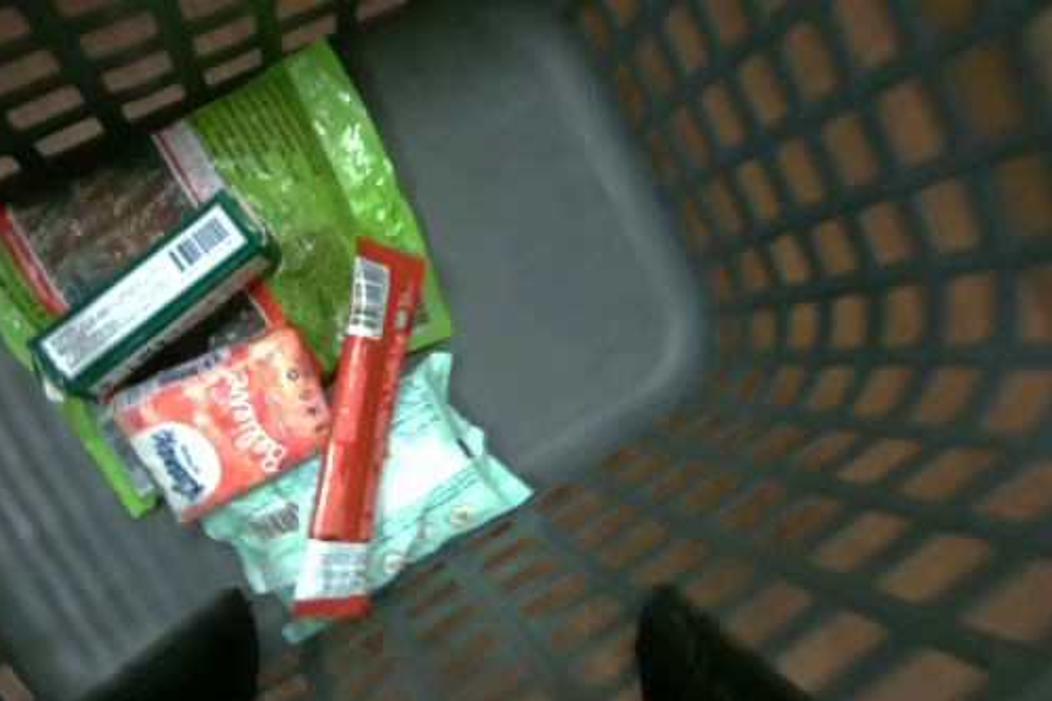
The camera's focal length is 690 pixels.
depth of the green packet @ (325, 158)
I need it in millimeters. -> 297 millimeters
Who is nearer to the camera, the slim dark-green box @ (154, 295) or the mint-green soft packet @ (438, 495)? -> the slim dark-green box
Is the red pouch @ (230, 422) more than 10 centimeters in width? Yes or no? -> no
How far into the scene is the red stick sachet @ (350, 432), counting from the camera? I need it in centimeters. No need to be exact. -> 28 centimeters
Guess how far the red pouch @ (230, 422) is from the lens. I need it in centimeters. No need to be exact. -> 26 centimeters
